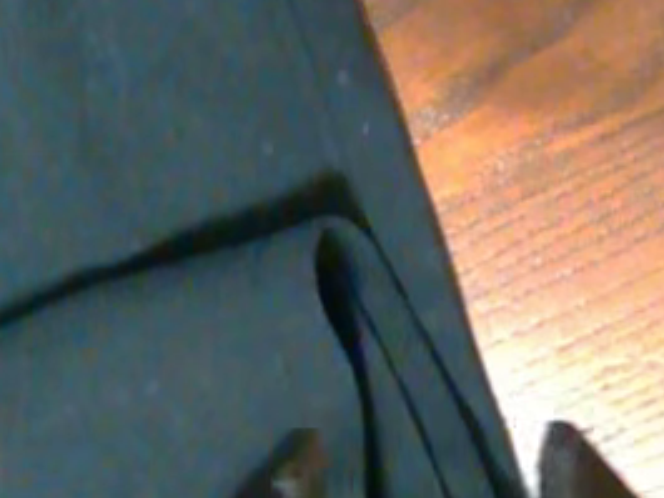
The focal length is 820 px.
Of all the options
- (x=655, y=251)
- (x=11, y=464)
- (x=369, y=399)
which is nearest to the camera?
(x=655, y=251)

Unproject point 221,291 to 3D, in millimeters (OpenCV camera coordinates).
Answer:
(-26, 10, 201)

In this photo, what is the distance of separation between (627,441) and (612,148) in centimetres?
6.6

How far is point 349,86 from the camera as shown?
18.7 cm

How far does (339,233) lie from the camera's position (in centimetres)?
19.2

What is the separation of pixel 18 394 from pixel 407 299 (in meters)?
0.102

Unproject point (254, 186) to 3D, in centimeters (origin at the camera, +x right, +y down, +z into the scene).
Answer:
(-1.8, -1.5, 19.7)

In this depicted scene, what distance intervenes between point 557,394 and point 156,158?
0.110 m

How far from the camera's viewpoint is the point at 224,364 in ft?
0.665

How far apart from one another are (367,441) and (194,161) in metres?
0.079

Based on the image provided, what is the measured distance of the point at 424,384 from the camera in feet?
0.628

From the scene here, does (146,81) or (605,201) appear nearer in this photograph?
(605,201)

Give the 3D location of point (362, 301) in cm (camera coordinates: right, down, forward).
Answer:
(0.8, 1.2, 19.3)

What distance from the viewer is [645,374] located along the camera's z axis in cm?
17.7

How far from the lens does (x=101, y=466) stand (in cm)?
21.3

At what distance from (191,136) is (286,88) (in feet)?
0.087

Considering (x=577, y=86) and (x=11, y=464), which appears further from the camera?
(x=11, y=464)

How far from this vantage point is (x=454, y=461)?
0.629 ft

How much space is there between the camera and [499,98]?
0.178 meters

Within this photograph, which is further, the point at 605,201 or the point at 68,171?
the point at 68,171

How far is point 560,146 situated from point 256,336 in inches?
3.32

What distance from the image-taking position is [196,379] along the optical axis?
0.671ft

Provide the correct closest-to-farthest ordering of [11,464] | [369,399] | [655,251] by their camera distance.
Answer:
[655,251] → [369,399] → [11,464]
